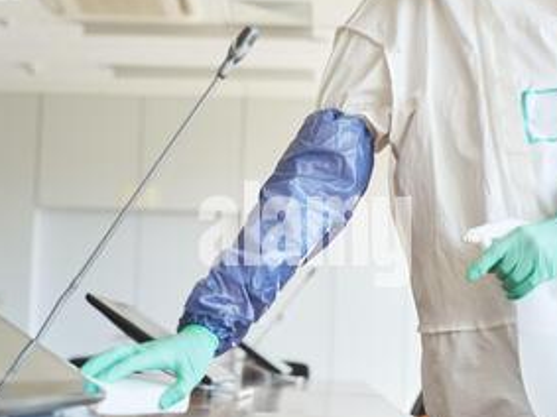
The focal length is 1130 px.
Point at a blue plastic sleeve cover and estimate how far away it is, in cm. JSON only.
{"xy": [286, 225], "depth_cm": 140.1}
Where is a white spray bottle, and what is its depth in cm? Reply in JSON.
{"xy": [556, 360], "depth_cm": 125.9}
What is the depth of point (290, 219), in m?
1.40
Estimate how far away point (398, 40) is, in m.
1.44
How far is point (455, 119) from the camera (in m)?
1.40
